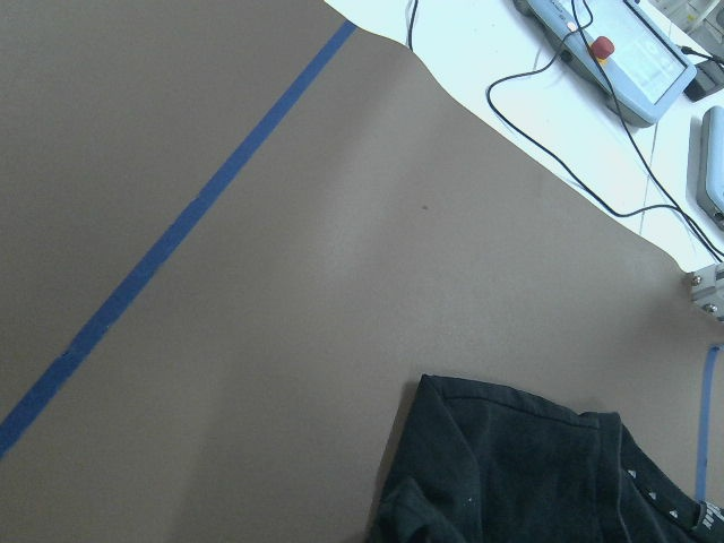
The picture puts pixel column 554, row 411 at a depth of 14 inches.
The distance separating pixel column 554, row 411 and pixel column 330, row 313 is roughly 7 inches.
In terms of distance to the camera, between pixel column 63, row 364 and pixel column 596, row 146 the larger belongs to pixel column 596, row 146.
From the lens, pixel column 375, row 421 is about 12 inches away.
The scene depth at pixel column 123, row 215 is 11 inches.
The 3D distance between pixel column 263, row 177 and pixel column 375, row 421 comes to 6 inches.
Between pixel column 596, row 146 and pixel column 63, row 364, the distance is 26 inches.
